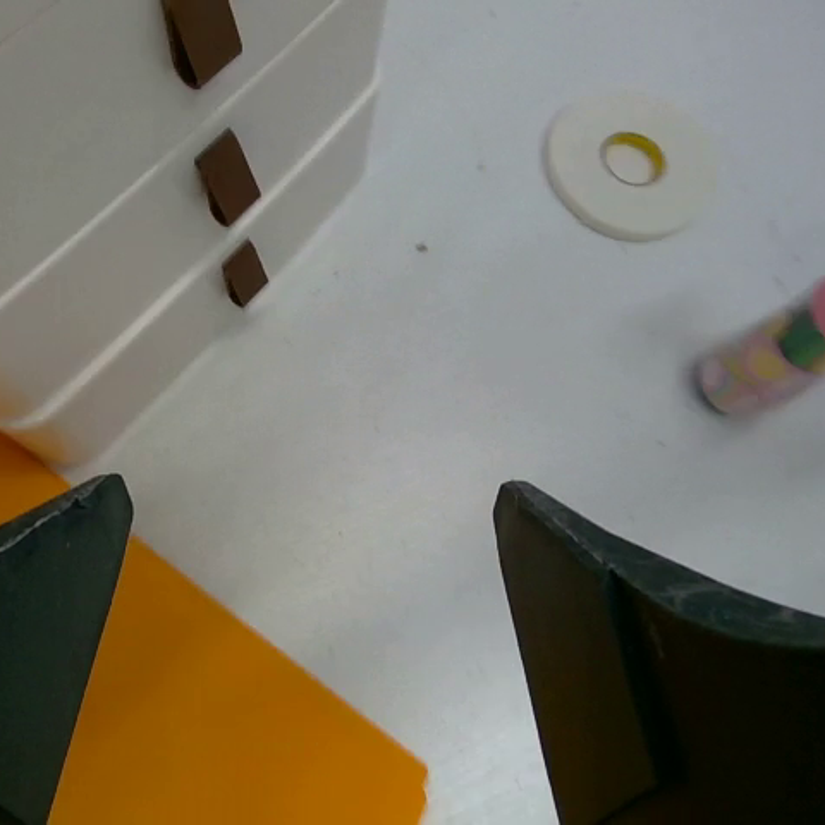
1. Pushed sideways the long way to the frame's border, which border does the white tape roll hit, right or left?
Left
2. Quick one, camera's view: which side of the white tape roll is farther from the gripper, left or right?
Right
